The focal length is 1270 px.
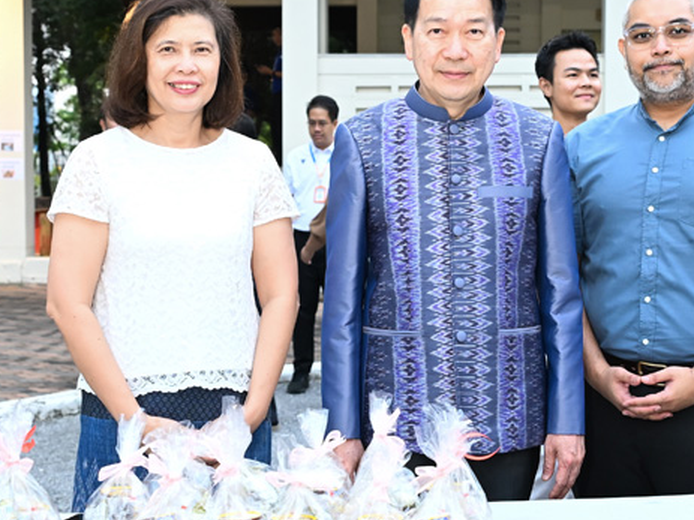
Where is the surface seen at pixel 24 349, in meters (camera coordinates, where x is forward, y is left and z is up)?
(11.28, 2.81, -0.79)

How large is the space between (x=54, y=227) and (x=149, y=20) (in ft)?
1.63

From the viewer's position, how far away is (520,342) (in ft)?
9.53

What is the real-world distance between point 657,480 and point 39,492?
1638mm

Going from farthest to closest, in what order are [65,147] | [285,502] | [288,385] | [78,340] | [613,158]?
[65,147]
[288,385]
[613,158]
[78,340]
[285,502]

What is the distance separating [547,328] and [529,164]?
39cm

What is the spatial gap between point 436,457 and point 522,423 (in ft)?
2.49

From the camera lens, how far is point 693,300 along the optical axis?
3121 millimetres

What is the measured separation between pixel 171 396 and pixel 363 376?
1.50 ft

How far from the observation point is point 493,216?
114 inches

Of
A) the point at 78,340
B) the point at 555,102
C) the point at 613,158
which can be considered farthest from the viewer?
the point at 555,102

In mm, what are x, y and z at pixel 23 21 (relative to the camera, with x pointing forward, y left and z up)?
(15698, 3905, 2877)

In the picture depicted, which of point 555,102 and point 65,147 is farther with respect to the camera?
point 65,147

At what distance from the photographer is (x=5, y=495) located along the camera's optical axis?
2.23 meters

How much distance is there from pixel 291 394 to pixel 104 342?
645 centimetres

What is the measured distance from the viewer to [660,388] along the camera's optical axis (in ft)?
10.3

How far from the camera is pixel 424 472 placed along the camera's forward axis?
219 cm

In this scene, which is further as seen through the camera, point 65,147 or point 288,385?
point 65,147

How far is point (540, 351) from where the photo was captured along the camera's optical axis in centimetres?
296

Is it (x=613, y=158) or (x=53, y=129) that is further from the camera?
(x=53, y=129)

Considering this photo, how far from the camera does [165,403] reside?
283 centimetres

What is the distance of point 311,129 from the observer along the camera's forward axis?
30.3ft

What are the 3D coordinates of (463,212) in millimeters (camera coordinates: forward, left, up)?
(2912, -269, 110)
